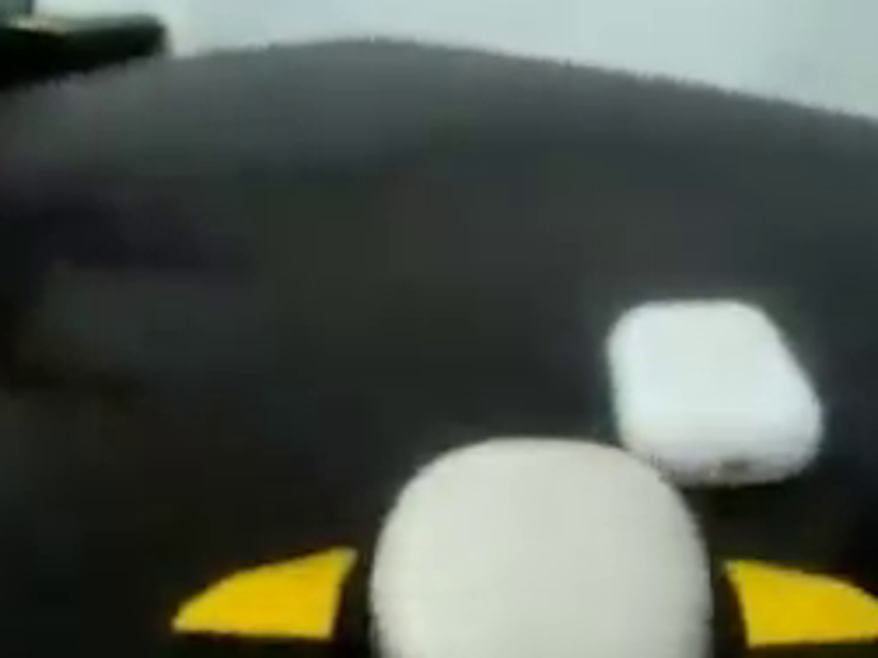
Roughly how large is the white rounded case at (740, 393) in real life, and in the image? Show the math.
True span ~ 4.5 cm
Opposite edges: (613, 393), (816, 393)
Span in the image = 816 - 613 = 203 px
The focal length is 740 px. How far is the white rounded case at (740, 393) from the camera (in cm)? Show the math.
Distance from the camera = focal length * true span / span in the image = 740 * 4.5 / 203 = 16.4 cm
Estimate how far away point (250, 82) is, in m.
0.606
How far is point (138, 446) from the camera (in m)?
0.146
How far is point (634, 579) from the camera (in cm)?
9.0
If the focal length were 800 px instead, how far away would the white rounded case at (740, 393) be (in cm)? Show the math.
Distance from the camera = focal length * true span / span in the image = 800 * 4.5 / 203 = 17.7 cm
